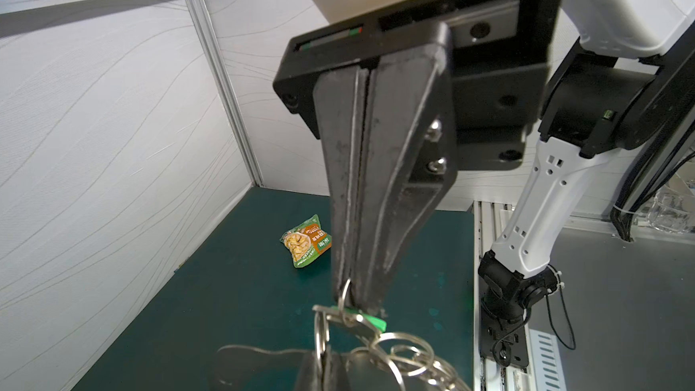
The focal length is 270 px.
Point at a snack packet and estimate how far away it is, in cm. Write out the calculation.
Pixel: (307, 241)
Endpoints: (291, 252), (324, 231)
Size in pixels = √((324 − 291)² + (252 − 231)²) = 39 px
True size ≈ 10.0 cm
Distance from the camera = focal length × true size / size in pixels = 270 × 10.0 / 39 = 69.2 cm
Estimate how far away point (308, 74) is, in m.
0.094
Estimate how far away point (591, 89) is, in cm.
27.5
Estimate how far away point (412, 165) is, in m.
0.080
